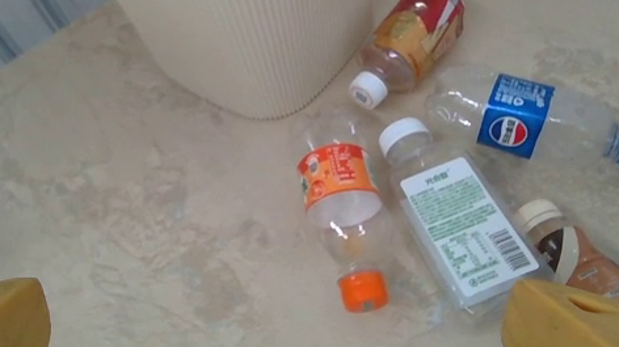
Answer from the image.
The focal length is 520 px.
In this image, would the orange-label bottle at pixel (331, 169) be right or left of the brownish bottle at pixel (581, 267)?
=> Left
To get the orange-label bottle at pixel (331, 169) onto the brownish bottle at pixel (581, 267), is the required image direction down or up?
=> Down
